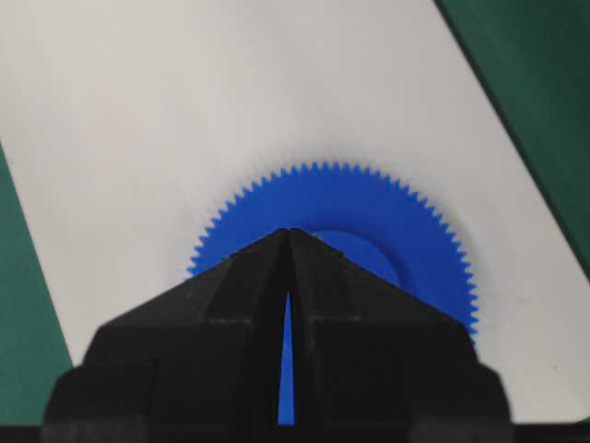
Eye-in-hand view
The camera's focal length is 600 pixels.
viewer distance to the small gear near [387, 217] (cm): 27.4
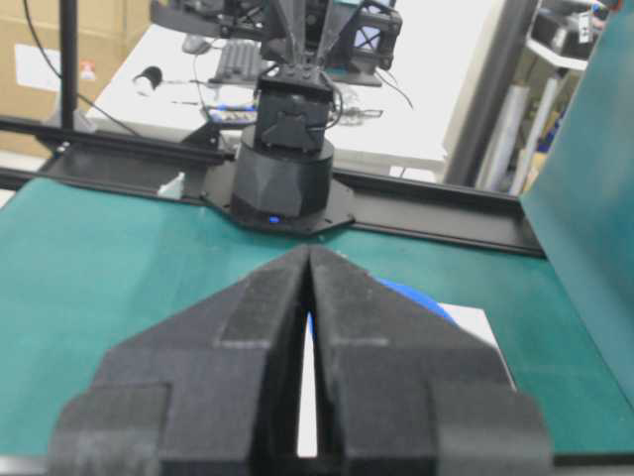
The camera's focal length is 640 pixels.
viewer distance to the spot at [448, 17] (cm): 265.6
